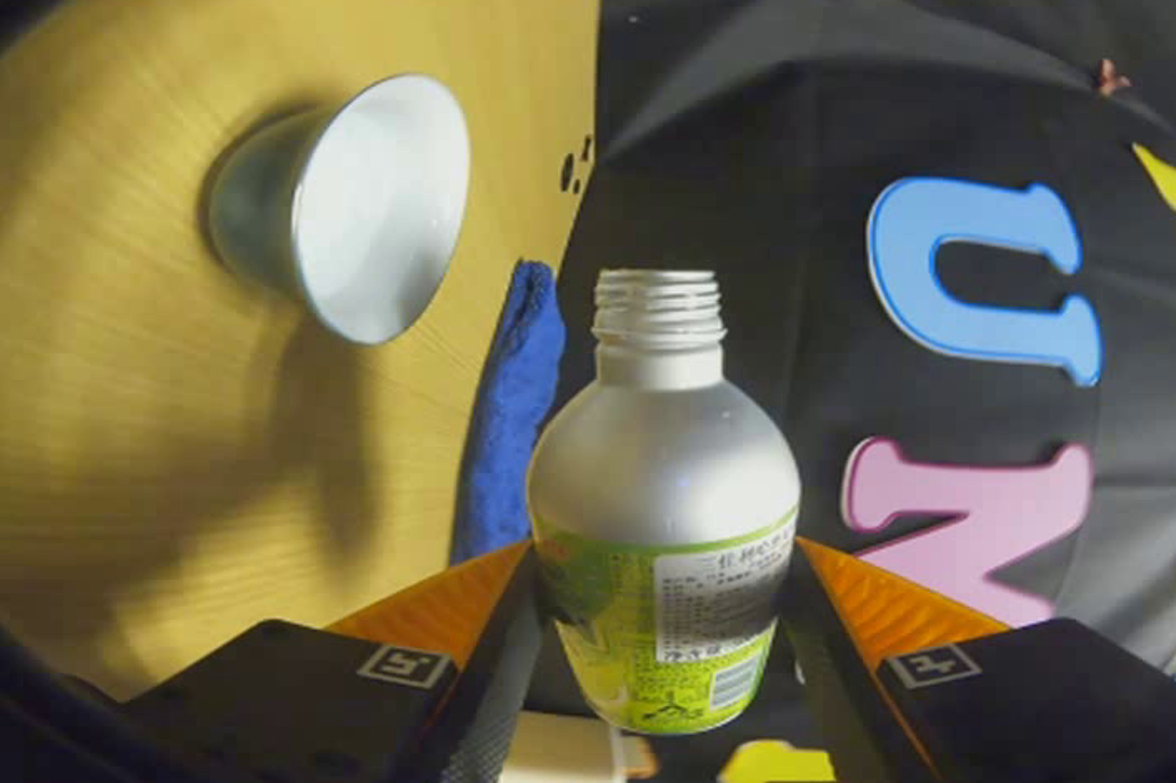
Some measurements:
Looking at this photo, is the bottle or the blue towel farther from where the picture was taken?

The blue towel is the more distant one.

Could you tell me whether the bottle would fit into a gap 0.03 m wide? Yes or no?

no

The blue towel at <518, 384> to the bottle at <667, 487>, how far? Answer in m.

~0.359 m

